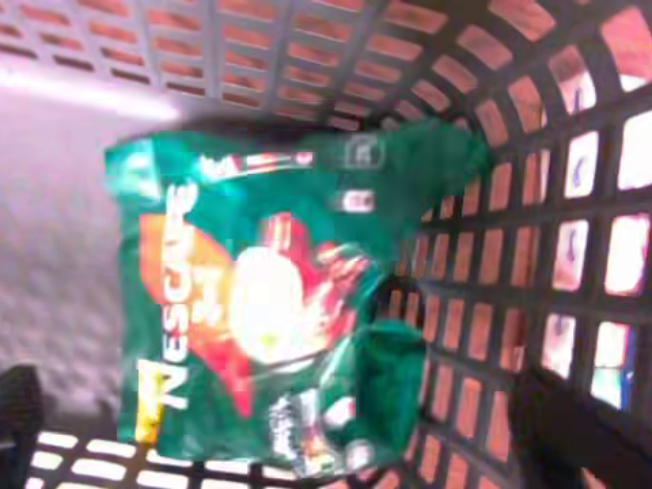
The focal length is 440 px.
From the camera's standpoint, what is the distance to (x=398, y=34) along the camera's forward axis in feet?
0.617

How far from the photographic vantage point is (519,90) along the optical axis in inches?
7.36

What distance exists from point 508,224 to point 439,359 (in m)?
0.077

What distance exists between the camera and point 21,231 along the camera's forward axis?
261 mm

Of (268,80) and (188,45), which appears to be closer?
(188,45)

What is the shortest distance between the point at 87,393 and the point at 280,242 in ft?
0.568

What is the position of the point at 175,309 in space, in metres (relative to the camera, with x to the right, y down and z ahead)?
(-0.081, 0.035, 0.231)

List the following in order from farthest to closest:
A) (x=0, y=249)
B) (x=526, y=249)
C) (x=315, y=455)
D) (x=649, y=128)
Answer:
(x=0, y=249), (x=315, y=455), (x=526, y=249), (x=649, y=128)

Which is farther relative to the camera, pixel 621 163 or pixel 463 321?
pixel 463 321

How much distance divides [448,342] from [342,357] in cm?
5.8

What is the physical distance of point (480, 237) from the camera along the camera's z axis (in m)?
0.217

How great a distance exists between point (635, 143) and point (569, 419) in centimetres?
10.7

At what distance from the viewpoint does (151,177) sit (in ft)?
0.790

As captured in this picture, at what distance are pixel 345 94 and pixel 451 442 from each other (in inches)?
7.17

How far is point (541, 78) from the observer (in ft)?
0.581

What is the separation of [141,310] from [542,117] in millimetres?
216

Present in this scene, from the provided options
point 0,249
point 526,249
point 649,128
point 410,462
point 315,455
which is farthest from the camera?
point 0,249

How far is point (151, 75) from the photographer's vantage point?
0.813 ft

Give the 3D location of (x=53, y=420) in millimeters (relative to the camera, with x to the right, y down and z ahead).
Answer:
(-172, 112, 263)

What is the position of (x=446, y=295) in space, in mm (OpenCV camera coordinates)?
(62, 26, 235)

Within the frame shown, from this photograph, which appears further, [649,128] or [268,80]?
[268,80]

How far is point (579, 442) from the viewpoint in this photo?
8.0cm

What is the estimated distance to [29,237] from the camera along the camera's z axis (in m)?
0.261
